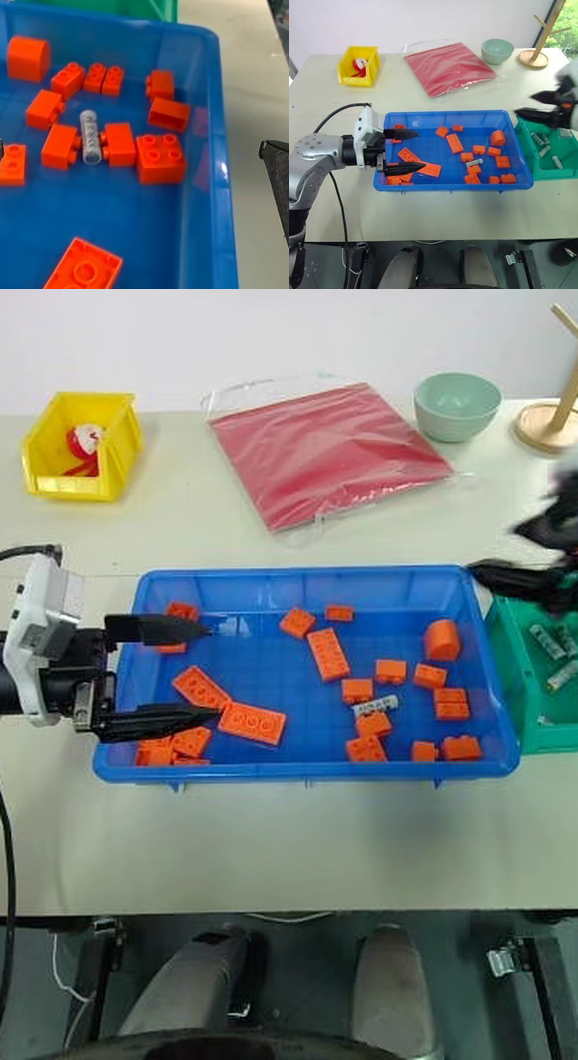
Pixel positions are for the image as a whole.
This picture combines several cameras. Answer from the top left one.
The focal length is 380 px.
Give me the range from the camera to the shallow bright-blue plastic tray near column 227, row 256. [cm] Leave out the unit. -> 16.9
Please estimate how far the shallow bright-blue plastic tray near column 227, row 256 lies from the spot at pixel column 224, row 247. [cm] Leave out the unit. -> 0.5
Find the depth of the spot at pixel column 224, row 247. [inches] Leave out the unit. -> 6.8
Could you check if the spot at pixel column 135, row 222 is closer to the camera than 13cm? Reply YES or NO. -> NO
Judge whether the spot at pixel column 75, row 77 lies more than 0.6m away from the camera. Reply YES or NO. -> NO
